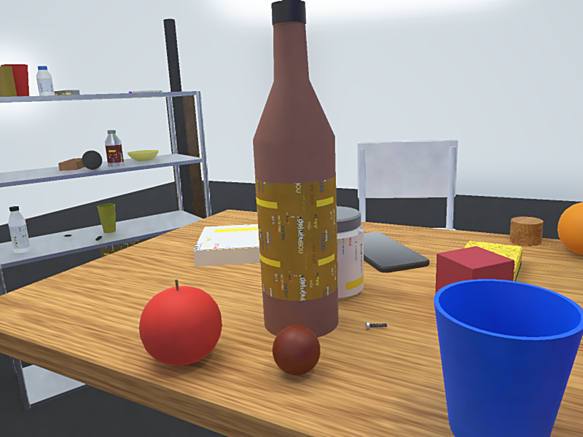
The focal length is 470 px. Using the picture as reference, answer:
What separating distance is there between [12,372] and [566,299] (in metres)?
2.191

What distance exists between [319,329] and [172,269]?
0.910 feet

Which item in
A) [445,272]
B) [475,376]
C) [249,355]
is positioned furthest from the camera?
[445,272]

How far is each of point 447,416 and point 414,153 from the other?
178.5 cm

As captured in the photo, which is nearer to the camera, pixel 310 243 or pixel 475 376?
pixel 475 376

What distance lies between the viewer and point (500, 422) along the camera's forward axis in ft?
0.911

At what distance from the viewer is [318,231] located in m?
0.422

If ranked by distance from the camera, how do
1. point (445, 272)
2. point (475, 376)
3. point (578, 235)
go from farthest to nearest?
1. point (578, 235)
2. point (445, 272)
3. point (475, 376)

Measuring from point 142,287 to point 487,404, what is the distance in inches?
17.08

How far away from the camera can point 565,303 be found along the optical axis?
0.980 feet

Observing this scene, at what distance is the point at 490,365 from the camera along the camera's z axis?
26.6cm

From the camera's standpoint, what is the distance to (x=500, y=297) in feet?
1.088

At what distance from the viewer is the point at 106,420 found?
5.315 ft

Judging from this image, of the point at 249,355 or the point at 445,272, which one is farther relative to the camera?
the point at 445,272

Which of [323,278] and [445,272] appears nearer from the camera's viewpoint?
[323,278]

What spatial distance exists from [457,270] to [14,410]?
1805 mm

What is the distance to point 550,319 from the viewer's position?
12.18 inches

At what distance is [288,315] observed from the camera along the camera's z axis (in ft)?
1.443

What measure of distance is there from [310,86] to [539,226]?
17.49 inches

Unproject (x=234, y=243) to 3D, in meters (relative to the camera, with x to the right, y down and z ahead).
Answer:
(-0.081, 0.036, 0.669)

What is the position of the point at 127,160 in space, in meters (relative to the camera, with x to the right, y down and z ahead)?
(-0.691, -0.245, 1.984)

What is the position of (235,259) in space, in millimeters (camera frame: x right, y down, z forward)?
(-79, 57, 654)

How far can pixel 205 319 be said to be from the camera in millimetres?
391
